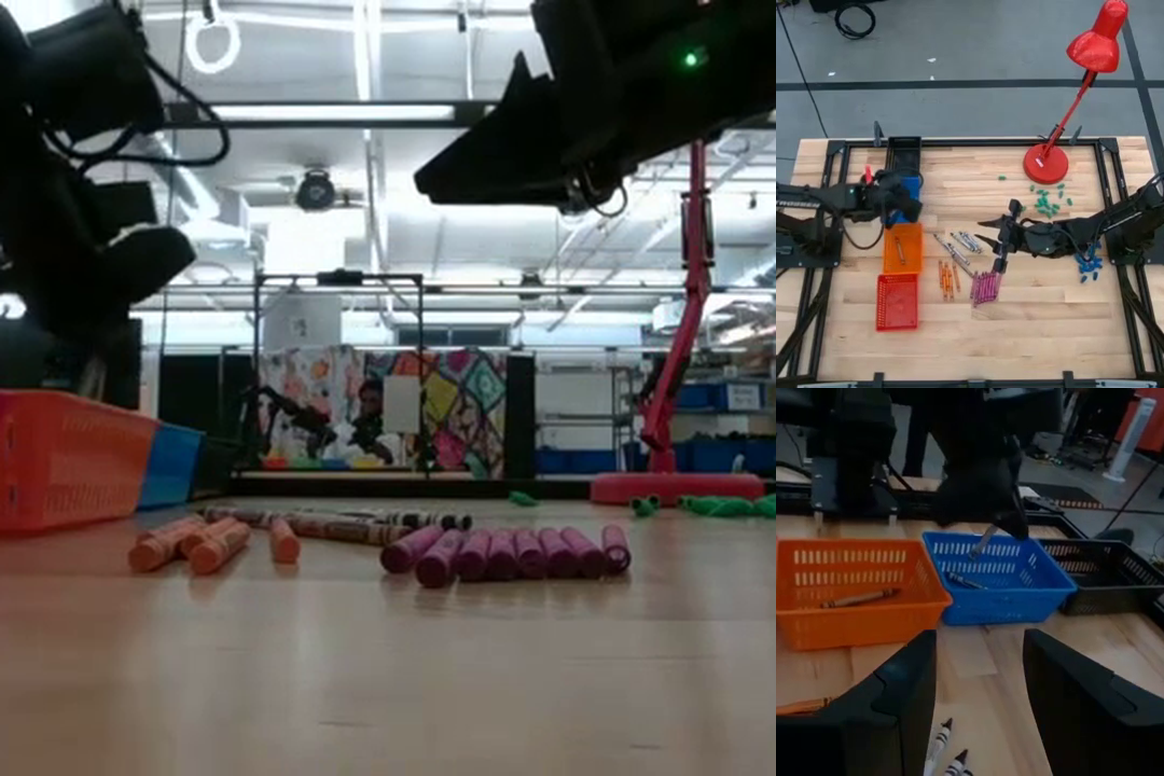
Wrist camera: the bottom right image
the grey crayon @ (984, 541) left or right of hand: Right.
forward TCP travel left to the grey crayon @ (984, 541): 31.7 centimetres.
